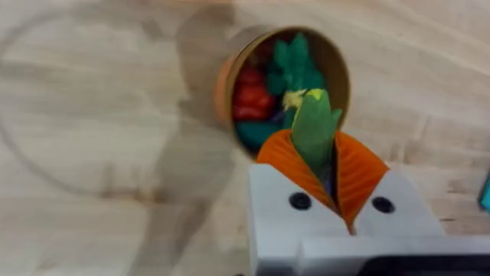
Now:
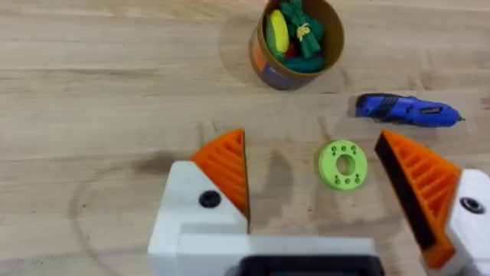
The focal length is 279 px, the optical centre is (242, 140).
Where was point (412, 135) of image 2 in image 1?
out of view
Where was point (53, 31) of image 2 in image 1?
out of view
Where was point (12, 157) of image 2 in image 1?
out of view
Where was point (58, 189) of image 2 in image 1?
out of view
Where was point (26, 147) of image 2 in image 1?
out of view
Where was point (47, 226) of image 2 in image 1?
out of view
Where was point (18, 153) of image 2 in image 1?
out of view
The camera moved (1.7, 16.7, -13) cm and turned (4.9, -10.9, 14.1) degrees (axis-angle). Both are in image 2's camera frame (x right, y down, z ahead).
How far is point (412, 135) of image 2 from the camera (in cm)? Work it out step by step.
In image 1: out of view, so can't triangulate
Depth by eye ≈ 41.8 cm
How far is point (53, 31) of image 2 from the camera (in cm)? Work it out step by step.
In image 1: out of view, so can't triangulate
Depth by eye ≈ 32.3 cm
